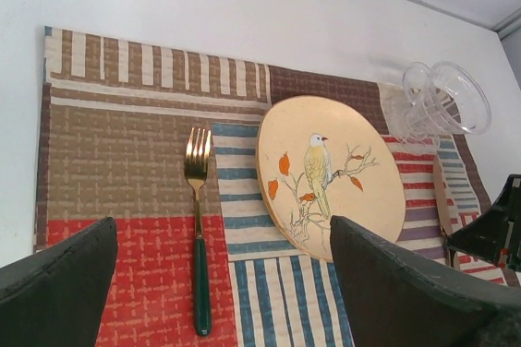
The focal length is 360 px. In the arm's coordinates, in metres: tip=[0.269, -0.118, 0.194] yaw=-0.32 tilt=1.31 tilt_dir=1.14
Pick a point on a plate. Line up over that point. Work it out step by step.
Plate: at (324, 163)
Where the gripper would land: (142, 283)
Gap right in the picture ≈ 0.197 m
Gap up in the picture ≈ 0.143 m
Picture right, in the arm's axes = (cos(yaw), sin(yaw)) = (cos(-0.32), sin(-0.32)) = (0.949, -0.315)
Picture up, in the arm's axes = (-sin(yaw), cos(yaw)) = (0.315, 0.949)
Move = gap right · picture right + gap up · picture up = 0.197 · (0.949, -0.315) + 0.143 · (0.315, 0.949) = (0.232, 0.074) m
Goal = tip + move = (0.269, -0.118) + (0.232, 0.074) = (0.501, -0.044) m
Distance to move = √(0.232² + 0.074²) = 0.244 m
Lined up before the move (within 0.02 m)? 0.244 ≥ 0.02, so no
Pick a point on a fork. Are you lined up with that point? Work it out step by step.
Fork: at (199, 140)
Where the gripper would land: (142, 283)
Gap right in the picture ≈ 0.045 m
Gap up in the picture ≈ 0.143 m
Picture right, in the arm's axes = (cos(yaw), sin(yaw)) = (cos(-0.32), sin(-0.32)) = (0.949, -0.315)
Picture up, in the arm's axes = (-sin(yaw), cos(yaw)) = (0.315, 0.949)
Move = gap right · picture right + gap up · picture up = 0.045 · (0.949, -0.315) + 0.143 · (0.315, 0.949) = (0.088, 0.122) m
Goal = tip + move = (0.269, -0.118) + (0.088, 0.122) = (0.357, 0.004) m
Distance to move = √(0.088² + 0.122²) = 0.150 m
Lined up (within 0.02 m)? 0.150 ≥ 0.02, so no
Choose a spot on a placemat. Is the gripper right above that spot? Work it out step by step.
Placemat: at (124, 102)
Where the gripper would land: (142, 283)
Gap right in the picture ≈ -0.034 m
Gap up in the picture ≈ 0.171 m
Picture right, in the arm's axes = (cos(yaw), sin(yaw)) = (cos(-0.32), sin(-0.32)) = (0.949, -0.315)
Picture up, in the arm's axes = (-sin(yaw), cos(yaw)) = (0.315, 0.949)
Move = gap right · picture right + gap up · picture up = -0.034 · (0.949, -0.315) + 0.171 · (0.315, 0.949) = (0.022, 0.173) m
Goal = tip + move = (0.269, -0.118) + (0.022, 0.173) = (0.291, 0.055) m
Distance to move = √(0.022² + 0.173²) = 0.174 m
Lined up (within 0.02 m)? 0.174 ≥ 0.02, so no
